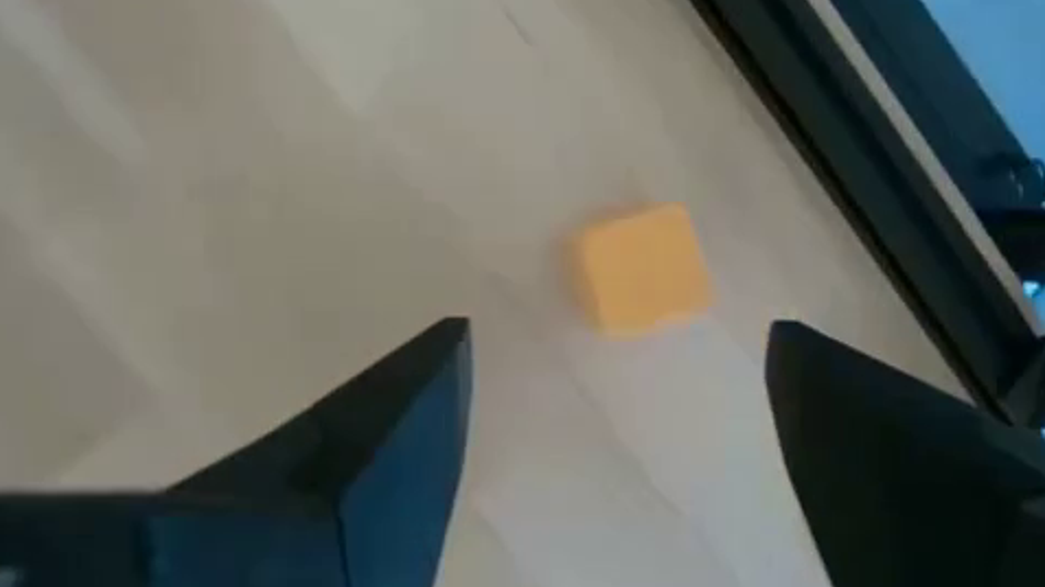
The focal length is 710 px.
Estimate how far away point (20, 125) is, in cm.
19.2
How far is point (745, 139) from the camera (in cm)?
22.2
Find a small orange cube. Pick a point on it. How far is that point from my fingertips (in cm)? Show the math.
Where the fingertips would meet: at (619, 364), depth ~ 10.9 cm
Small orange cube: at (638, 268), depth ~ 18.7 cm
Forward = object depth - fingertip depth = 18.7 - 10.9 = 7.8 cm
Right of the fingertips ~ 1.3 cm
Down from the fingertips ~ -1.2 cm
Total distance = sqrt(forward**2 + right**2 + down**2) = sqrt(7.8**2 + 1.3**2 + (-1.2)**2) = 8.0 cm
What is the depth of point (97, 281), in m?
0.196
